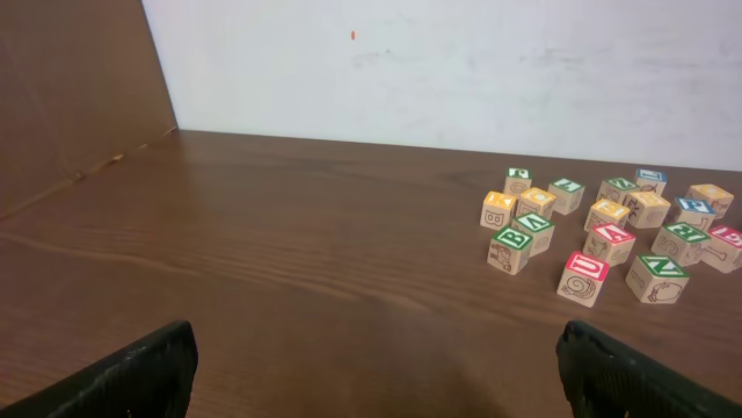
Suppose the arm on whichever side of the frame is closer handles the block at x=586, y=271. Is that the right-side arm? Yes
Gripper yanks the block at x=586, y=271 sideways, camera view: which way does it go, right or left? Left
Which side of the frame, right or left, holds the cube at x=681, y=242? Right
